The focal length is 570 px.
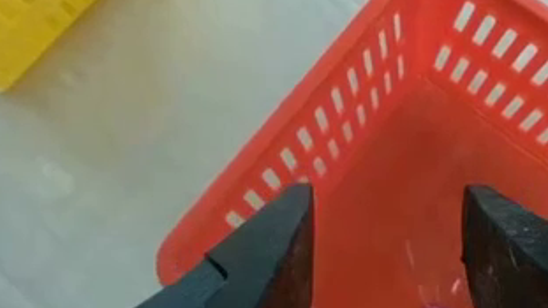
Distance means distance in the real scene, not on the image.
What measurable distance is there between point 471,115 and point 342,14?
0.195 feet

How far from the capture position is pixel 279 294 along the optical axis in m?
0.073

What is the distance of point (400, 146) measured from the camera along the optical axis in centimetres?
19.0

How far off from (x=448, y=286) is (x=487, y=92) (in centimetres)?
6.3

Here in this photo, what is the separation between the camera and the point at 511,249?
0.263ft

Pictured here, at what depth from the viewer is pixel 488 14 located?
0.152m

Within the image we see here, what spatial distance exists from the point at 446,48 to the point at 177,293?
0.135 metres

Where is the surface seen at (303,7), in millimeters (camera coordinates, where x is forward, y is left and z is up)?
(209, -11, 54)

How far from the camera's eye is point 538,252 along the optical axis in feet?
0.247

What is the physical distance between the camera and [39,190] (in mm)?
203

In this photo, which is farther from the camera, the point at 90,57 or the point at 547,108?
the point at 90,57

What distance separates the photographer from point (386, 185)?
18.8cm

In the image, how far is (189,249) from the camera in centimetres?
13.7

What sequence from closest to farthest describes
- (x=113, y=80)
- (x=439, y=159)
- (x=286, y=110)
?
(x=286, y=110) → (x=439, y=159) → (x=113, y=80)

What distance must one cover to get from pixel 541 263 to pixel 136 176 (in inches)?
5.98

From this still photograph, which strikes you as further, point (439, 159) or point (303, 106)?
point (439, 159)

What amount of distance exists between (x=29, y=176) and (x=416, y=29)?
137 millimetres

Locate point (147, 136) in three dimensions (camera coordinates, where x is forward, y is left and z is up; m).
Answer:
(0.204, 0.043, 0.006)

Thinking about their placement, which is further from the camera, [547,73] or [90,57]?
[90,57]

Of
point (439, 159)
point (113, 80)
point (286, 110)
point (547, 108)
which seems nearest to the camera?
point (286, 110)

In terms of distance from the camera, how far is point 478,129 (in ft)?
0.616

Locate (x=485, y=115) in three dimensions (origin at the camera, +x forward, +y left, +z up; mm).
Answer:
(186, -72, 13)
